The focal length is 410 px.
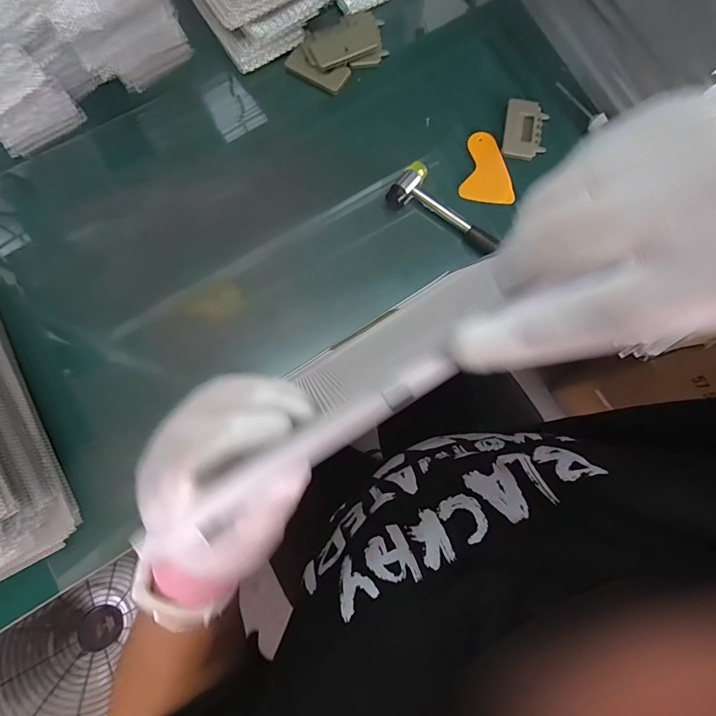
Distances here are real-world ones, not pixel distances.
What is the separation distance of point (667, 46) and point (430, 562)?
23.39 inches

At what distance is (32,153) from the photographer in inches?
21.53

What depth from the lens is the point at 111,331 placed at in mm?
824

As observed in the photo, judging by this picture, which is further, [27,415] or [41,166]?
[41,166]

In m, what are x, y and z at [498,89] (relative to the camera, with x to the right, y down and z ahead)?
(0.236, -0.450, 0.693)

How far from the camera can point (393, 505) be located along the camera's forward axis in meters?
0.300

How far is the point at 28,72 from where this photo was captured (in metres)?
0.420

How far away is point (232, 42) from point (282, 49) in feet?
0.218

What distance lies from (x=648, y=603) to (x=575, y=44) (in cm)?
66.3

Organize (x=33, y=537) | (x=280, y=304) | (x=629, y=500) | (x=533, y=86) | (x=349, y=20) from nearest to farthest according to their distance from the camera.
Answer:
(x=629, y=500), (x=33, y=537), (x=349, y=20), (x=533, y=86), (x=280, y=304)

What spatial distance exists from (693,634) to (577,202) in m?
0.211

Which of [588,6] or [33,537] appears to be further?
[588,6]

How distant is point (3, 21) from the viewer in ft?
1.282

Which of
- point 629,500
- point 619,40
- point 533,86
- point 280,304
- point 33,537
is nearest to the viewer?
point 629,500

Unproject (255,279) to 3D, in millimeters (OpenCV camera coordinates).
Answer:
(-242, -185, 979)

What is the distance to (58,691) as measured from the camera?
0.794 metres

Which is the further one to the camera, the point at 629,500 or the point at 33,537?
the point at 33,537

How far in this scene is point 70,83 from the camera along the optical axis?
534 mm

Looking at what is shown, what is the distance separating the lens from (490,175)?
1.763 feet

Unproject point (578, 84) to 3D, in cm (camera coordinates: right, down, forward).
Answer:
(30.8, -38.3, 57.9)

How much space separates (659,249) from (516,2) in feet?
2.266

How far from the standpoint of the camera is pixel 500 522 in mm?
274

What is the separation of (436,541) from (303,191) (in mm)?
836
